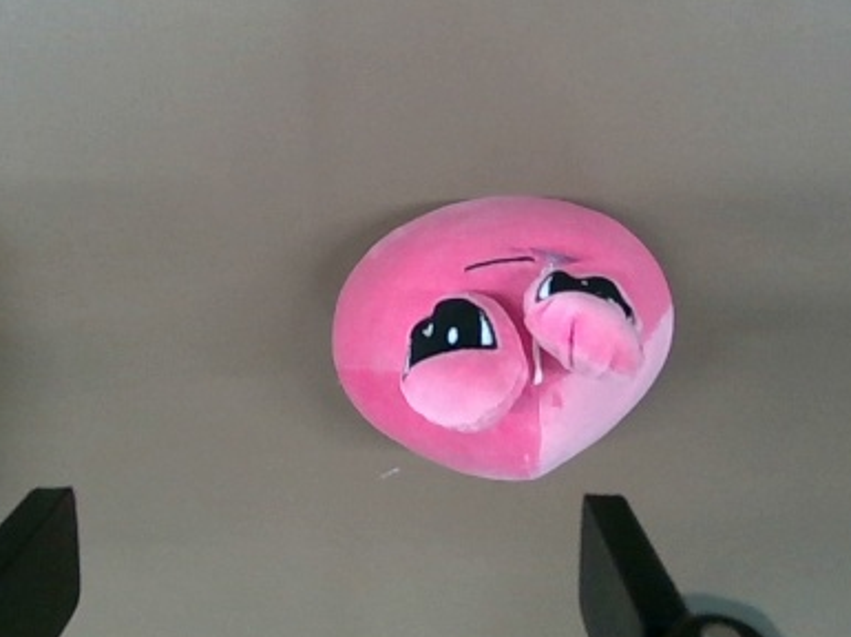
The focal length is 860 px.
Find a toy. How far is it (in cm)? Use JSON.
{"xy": [505, 324], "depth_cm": 37.2}
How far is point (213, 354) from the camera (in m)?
0.558
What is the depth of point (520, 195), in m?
0.530
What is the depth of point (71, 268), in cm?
55.1
